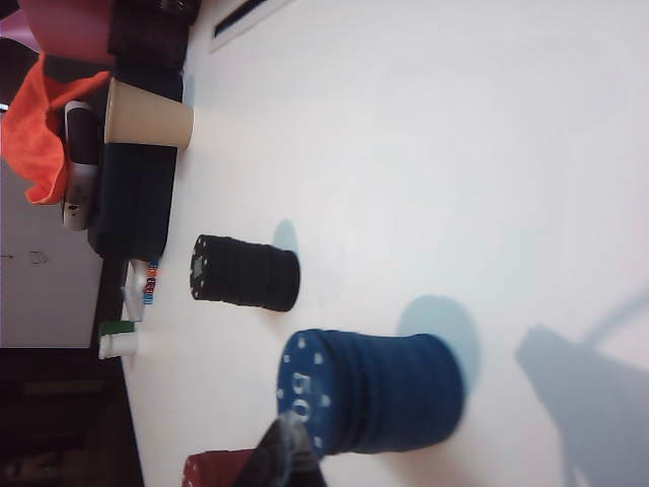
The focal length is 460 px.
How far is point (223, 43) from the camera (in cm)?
49.1
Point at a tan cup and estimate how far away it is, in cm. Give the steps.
Pixel: (140, 117)
Edge pixels: (147, 144), (151, 92)
Span in pixels = √((151 - 147)² + (144 - 92)²) = 52 px
Physical span ≈ 6.1 cm
Depth = focal length × physical span / span in pixels = 460 × 6.1 / 52 = 54.0 cm
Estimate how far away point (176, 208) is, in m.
0.614
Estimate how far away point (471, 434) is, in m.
0.155
